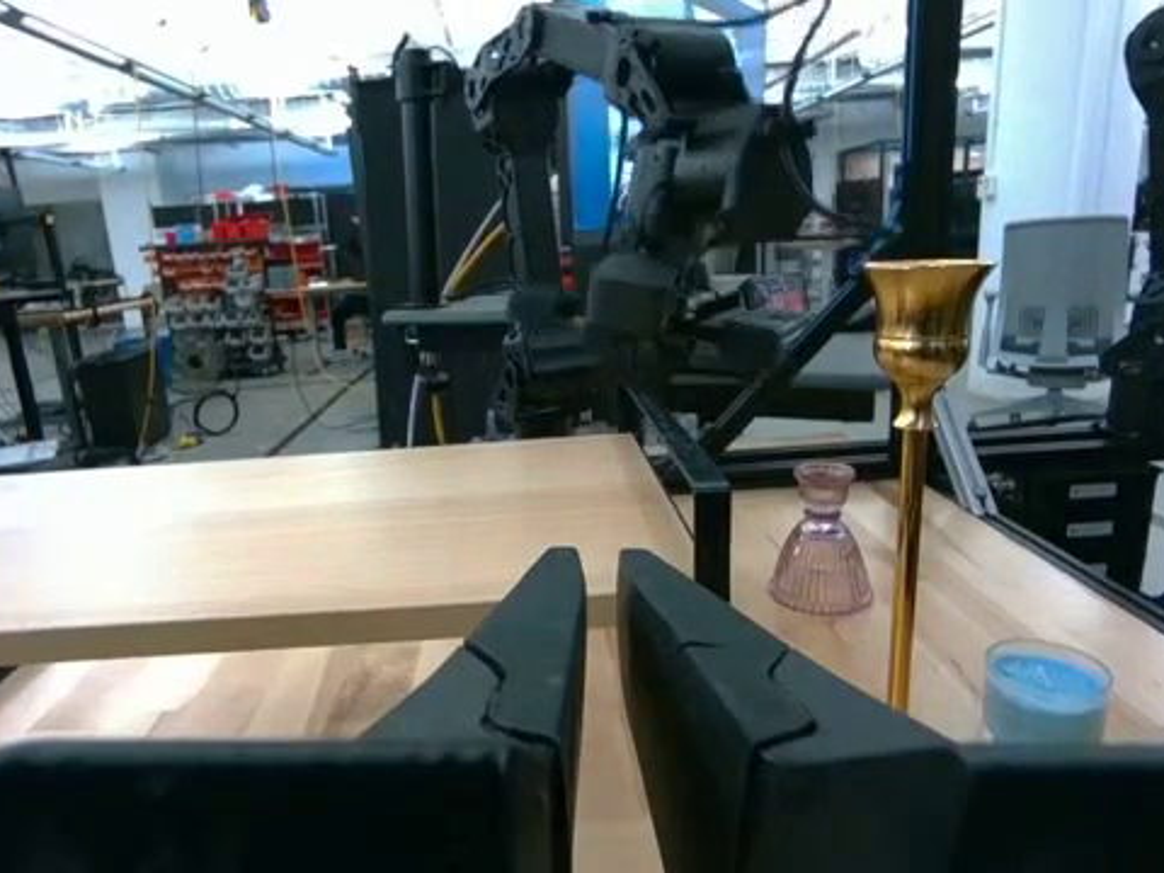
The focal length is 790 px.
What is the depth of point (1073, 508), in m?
1.004
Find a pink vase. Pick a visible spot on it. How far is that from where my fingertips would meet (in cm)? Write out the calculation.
Where the fingertips would meet: at (601, 582), depth ≈ 11.0 cm
Pink vase: at (820, 583), depth ≈ 59.8 cm
Forward = object depth - fingertip depth = 59.8 - 11.0 = 48.8 cm
Right of the fingertips ≈ 21.3 cm
Down from the fingertips ≈ 8.7 cm
Distance = sqrt(forward^2 + right^2 + down^2) = sqrt(48.8^2 + 21.3^2 + 8.7^2) = 54.0 cm
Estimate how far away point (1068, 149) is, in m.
2.666
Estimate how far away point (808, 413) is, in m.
0.931
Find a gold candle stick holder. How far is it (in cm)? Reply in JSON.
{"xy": [922, 289], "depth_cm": 23.6}
